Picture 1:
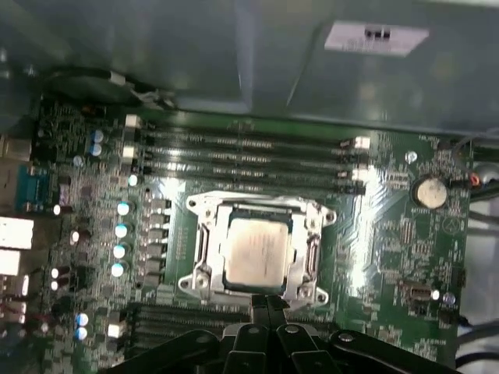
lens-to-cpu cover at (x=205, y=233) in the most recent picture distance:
0.21 m
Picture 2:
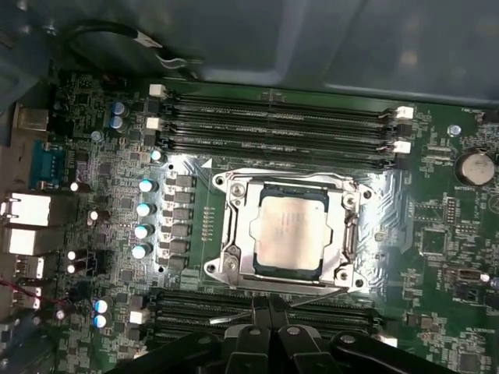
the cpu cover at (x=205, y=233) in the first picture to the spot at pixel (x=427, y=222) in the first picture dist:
0.15 m
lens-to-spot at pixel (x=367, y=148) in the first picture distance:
0.19 m
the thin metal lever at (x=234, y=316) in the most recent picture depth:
0.19 m
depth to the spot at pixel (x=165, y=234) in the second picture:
0.20 m
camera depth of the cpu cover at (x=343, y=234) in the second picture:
0.19 m
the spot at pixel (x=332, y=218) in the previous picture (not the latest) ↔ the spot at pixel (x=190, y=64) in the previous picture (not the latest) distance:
0.13 m
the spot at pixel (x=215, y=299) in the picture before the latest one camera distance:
0.21 m
